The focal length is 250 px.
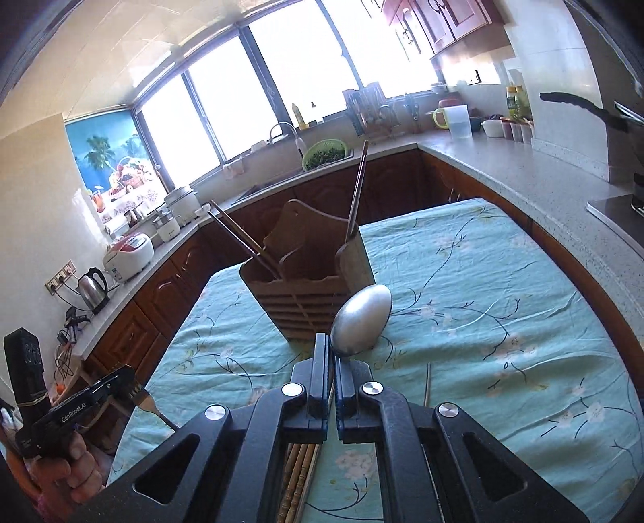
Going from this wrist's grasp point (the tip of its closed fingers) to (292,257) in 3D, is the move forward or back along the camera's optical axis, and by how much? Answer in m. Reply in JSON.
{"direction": "forward", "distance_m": 0.147}

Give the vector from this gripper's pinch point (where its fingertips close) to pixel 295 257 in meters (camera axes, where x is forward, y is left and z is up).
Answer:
(0.150, 0.036, 0.058)

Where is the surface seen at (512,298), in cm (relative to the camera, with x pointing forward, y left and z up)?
(25.6, -24.3, -2.9)

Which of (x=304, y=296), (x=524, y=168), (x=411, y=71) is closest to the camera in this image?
(x=304, y=296)

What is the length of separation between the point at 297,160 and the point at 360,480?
180.4 centimetres

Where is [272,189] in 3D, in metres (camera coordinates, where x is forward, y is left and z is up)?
(1.277, 0.298, 0.471)

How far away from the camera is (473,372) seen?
0.691 ft

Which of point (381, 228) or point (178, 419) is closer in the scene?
point (178, 419)

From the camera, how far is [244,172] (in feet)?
5.671

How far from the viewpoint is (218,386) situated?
0.329 meters

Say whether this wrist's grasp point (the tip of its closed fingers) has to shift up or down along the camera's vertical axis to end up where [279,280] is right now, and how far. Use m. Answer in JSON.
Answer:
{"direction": "up", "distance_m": 0.032}

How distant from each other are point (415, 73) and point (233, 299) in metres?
1.928

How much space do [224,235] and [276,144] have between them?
76.5 centimetres

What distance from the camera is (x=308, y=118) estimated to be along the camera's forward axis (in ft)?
4.989

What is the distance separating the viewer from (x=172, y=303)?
3.681 feet

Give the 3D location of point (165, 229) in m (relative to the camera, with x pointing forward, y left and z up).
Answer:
(1.393, 1.084, 0.309)

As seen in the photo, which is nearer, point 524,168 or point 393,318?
point 393,318

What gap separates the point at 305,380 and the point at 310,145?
175.4 cm

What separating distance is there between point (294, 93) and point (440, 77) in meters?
1.138

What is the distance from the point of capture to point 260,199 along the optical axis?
131.7 cm

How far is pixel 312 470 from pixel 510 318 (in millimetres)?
280

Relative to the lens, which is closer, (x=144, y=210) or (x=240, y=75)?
(x=240, y=75)

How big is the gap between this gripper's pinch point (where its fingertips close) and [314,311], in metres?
0.162

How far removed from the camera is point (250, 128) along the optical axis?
5.533 feet

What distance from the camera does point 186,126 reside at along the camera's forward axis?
1.652 m

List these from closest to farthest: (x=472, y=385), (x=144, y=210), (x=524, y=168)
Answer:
(x=472, y=385) → (x=524, y=168) → (x=144, y=210)

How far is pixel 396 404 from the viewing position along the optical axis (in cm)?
6.9
